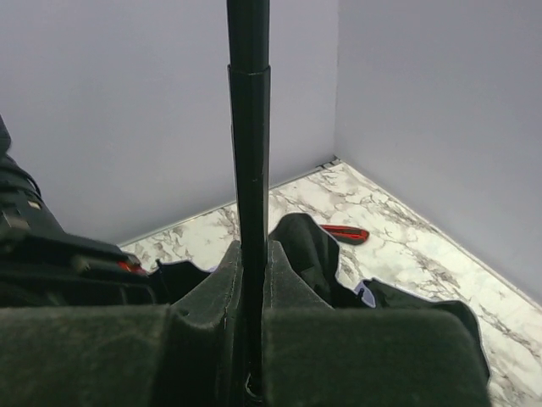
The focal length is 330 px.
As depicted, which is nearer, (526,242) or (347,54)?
(526,242)

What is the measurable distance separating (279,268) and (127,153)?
2.147ft

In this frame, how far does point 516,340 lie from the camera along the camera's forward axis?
512 mm

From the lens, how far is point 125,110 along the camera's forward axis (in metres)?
0.630

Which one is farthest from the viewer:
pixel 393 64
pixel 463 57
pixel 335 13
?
pixel 335 13

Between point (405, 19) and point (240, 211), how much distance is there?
0.651 metres

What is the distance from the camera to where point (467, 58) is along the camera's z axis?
520mm

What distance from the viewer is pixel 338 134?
0.917m

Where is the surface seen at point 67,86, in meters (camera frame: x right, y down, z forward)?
(-0.353, -0.204, 0.563)

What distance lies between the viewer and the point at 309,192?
83.0cm

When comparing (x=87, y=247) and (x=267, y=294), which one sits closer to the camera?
(x=267, y=294)

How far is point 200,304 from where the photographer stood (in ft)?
0.266

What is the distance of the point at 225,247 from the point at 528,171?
550mm

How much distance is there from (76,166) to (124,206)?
0.135 meters

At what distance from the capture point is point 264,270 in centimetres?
10.8

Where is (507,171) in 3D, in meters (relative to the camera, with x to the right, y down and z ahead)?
(0.377, -0.054, 0.529)

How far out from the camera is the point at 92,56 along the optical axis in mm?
557

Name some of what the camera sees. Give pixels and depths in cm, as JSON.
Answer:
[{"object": "shaft", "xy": [249, 127], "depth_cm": 7.2}]
